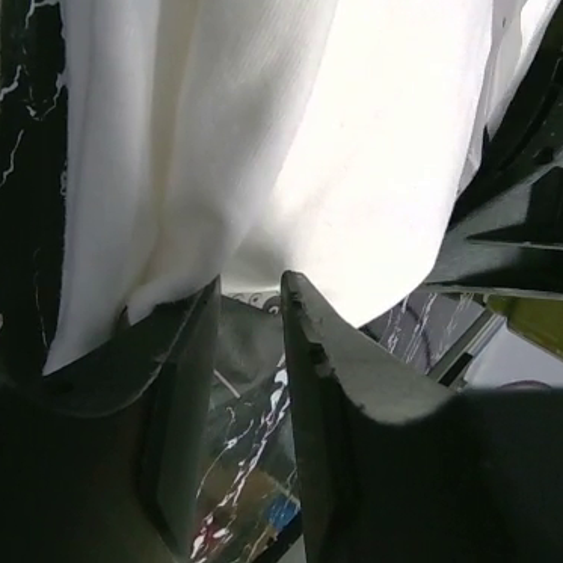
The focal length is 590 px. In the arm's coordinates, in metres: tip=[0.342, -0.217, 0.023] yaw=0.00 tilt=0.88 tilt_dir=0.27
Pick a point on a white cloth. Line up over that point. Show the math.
White cloth: pixel (276, 5)
Where the gripper would land: (243, 284)
Error right in the picture ~ -0.001 m
Error up in the picture ~ 0.073 m
Picture right, in the arm's axes = (cos(yaw), sin(yaw)) = (cos(0.00), sin(0.00)) = (1.000, 0.000)
Picture up, in the arm's axes = (-sin(yaw), cos(yaw)) = (0.000, 1.000)
Move = error right * picture right + error up * picture up = -0.001 * (1.000, 0.000) + 0.073 * (0.000, 1.000) = (-0.001, 0.073) m
Goal = tip + move = (0.342, -0.217) + (-0.001, 0.073) = (0.341, -0.144) m
Distance to move = sqrt((-0.001)**2 + 0.073**2) = 0.073 m
Already lined up (within 0.02 m)? 0.073 >= 0.02, so no
